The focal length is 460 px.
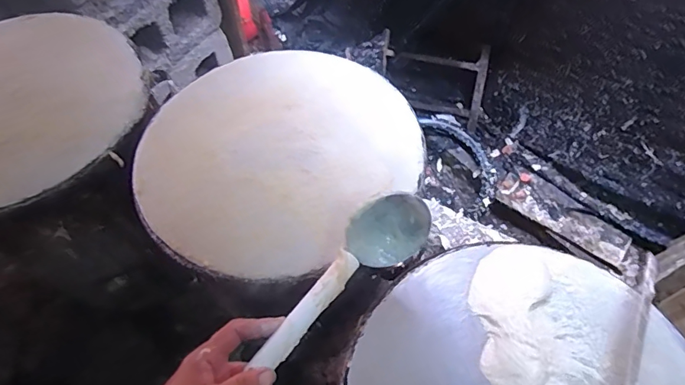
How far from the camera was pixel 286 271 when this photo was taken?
538 mm

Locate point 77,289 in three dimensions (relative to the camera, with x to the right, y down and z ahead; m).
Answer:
(-0.493, 0.181, 0.864)

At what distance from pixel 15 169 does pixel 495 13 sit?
1.246 meters

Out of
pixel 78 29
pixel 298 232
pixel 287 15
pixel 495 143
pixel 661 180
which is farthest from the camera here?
pixel 287 15

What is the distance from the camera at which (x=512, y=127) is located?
1.580m

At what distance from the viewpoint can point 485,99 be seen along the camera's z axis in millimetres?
1597

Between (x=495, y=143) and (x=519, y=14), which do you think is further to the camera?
(x=495, y=143)

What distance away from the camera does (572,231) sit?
145.3 centimetres

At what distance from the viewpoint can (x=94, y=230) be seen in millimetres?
748

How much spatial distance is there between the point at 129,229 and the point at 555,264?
2.196 ft

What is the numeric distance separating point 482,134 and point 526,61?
0.302 metres

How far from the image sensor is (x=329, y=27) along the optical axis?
1.949 metres

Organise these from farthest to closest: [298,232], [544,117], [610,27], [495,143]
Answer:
[495,143] → [544,117] → [610,27] → [298,232]

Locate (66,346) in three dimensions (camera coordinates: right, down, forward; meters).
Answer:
(-0.604, 0.336, 1.014)

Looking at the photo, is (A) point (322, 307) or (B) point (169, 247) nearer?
(A) point (322, 307)

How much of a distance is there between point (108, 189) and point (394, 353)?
0.484 metres

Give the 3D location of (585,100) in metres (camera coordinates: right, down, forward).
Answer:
(0.694, -0.262, 1.325)

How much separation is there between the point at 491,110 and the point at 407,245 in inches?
49.13

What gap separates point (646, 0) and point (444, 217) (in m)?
0.671

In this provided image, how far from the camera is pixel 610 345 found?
489mm

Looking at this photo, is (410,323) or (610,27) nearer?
(410,323)

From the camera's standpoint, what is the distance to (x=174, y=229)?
0.573 m

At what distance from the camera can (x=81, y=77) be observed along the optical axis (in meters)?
0.710
